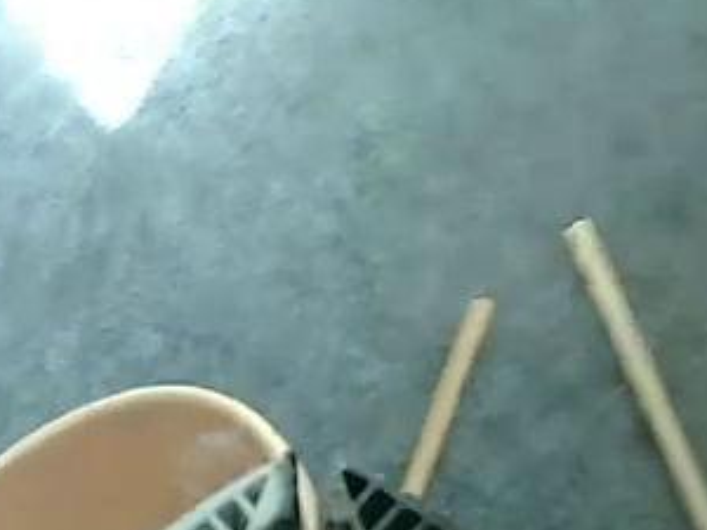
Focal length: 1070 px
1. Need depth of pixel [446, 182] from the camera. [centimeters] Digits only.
29.3
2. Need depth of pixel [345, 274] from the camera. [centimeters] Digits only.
28.7
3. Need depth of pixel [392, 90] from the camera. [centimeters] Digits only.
29.4
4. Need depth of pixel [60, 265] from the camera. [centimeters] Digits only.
28.2
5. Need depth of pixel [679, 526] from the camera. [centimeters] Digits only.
28.4
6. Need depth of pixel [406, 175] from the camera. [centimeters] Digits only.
29.2
